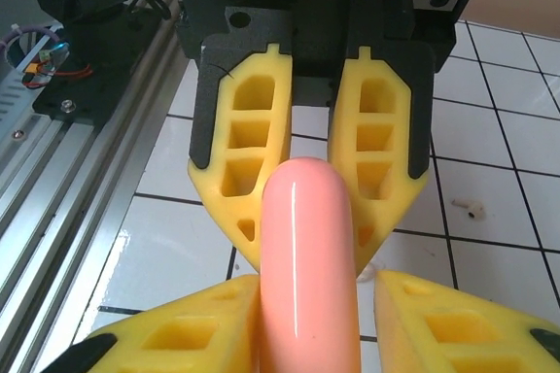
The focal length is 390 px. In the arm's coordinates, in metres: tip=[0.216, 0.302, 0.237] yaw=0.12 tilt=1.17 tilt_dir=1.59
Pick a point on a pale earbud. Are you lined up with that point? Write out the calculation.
Pale earbud: at (472, 206)
Where the gripper would land if it went straight down: (319, 292)
Error right in the image ≈ 0.214 m
Error up in the image ≈ 0.177 m
Image right, in the arm's axes = (cos(yaw), sin(yaw)) = (cos(0.12), sin(0.12)) = (0.993, 0.120)
Image up, in the arm's axes = (-sin(yaw), cos(yaw)) = (-0.120, 0.993)
Move = error right × image right + error up × image up = 0.214 × (0.993, 0.120) + 0.177 × (-0.120, 0.993) = (0.191, 0.201) m
New position = tip + move = (0.216, 0.302) + (0.191, 0.201) = (0.407, 0.503) m
Length of the move = √(0.191² + 0.201²) = 0.277 m
Lined up (within 0.02 m)? 0.277 ≥ 0.02, so no
